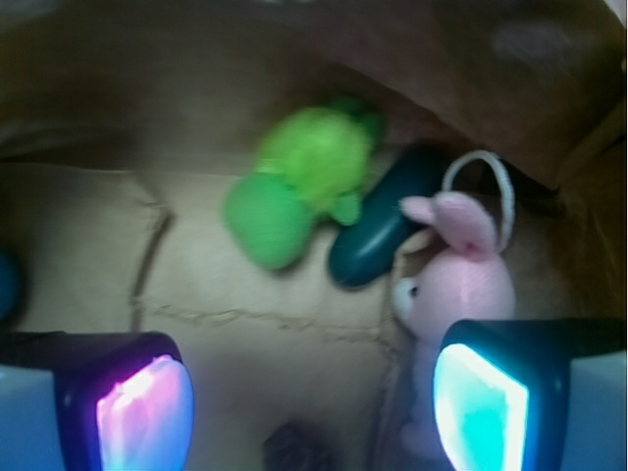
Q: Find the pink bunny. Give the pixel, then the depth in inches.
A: (461, 276), 3.8 inches
